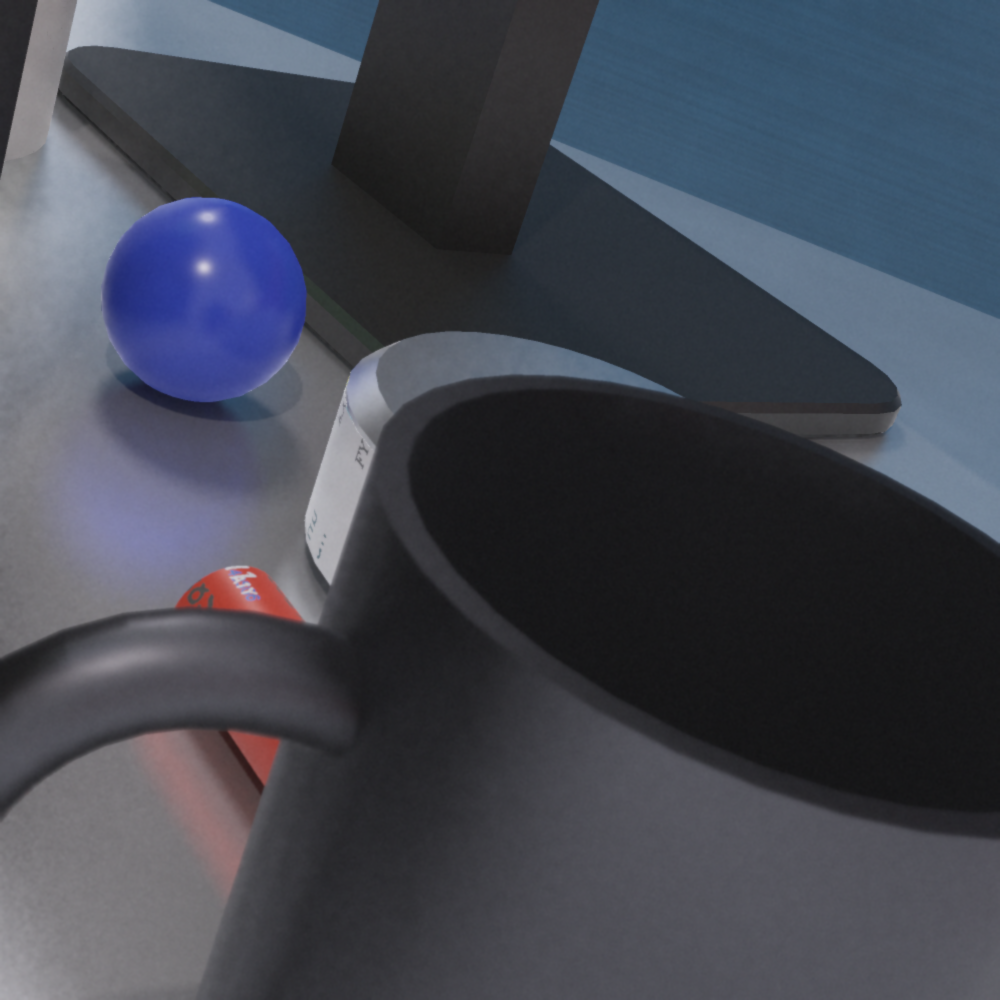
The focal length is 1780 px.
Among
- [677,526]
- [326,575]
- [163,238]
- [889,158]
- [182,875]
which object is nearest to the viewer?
[677,526]

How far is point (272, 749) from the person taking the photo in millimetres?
241

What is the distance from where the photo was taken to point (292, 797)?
6.12 inches

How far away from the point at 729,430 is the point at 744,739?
3.7 cm

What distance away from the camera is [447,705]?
0.135 meters

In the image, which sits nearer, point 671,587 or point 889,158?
point 671,587

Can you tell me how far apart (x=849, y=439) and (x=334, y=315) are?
145mm

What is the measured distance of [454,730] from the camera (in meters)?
0.135

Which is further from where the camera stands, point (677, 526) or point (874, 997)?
point (677, 526)

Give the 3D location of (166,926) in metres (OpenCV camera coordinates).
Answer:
(-0.041, 0.053, 0.221)

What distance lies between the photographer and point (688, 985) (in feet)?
0.435

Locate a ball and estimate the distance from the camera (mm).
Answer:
(203, 299), 330 mm

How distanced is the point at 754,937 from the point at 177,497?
20.5 centimetres

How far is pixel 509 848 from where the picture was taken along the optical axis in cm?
13.4

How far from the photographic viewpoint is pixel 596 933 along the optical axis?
0.435 feet

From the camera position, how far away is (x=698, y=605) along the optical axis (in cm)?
19.8

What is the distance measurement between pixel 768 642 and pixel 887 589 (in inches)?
0.61

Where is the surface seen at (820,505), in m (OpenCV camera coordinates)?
(0.034, 0.001, 0.190)
